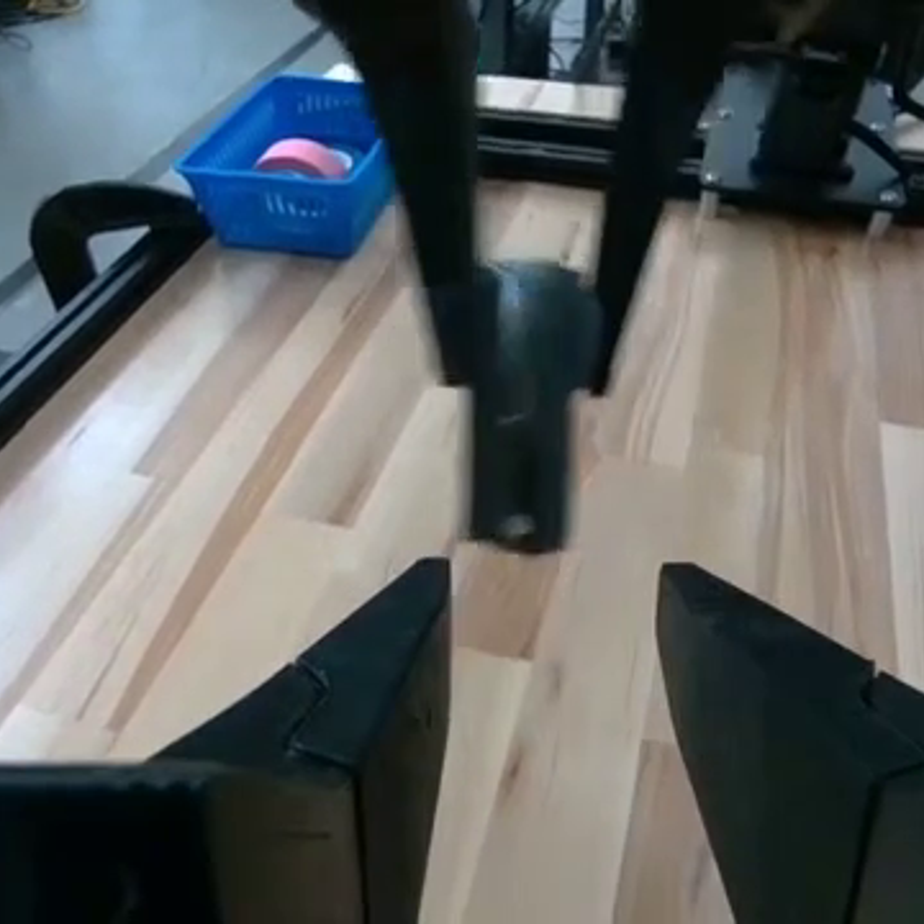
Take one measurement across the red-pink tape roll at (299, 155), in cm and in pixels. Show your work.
Physical size ~ 5.2 cm
Edges: (265, 152), (348, 164)
Apparent size = sqrt((348 - 265)**2 + (164 - 152)**2) = 84 px
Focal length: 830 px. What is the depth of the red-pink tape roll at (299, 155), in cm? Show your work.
Depth = focal length * physical size / apparent size = 830 * 5.2 / 84 = 51.4 cm
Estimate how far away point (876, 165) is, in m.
0.555
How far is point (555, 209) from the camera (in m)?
0.563
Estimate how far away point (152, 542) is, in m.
0.359
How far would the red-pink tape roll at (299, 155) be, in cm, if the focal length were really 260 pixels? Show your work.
Depth = focal length * physical size / apparent size = 260 * 5.2 / 84 = 16.1 cm
